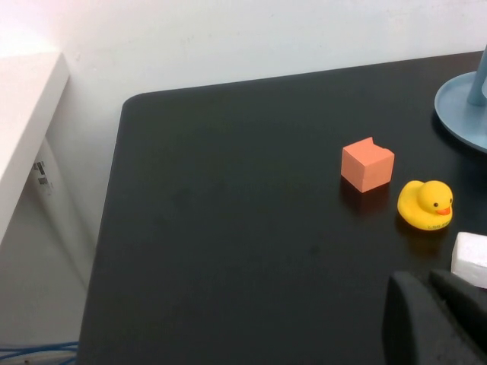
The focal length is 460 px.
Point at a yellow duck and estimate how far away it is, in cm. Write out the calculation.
Position in the image: (423, 201)
Edges: (425, 182), (425, 230)
Apparent size = 230 − 182 = 48 px
Physical size ≈ 4.4 cm
Distance from the camera = focal length × physical size / apparent size = 460 × 4.4 / 48 = 42.2 cm
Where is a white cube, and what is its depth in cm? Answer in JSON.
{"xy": [469, 258], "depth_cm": 37.5}
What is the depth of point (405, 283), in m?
0.105
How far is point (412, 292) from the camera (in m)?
0.100
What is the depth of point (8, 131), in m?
0.503
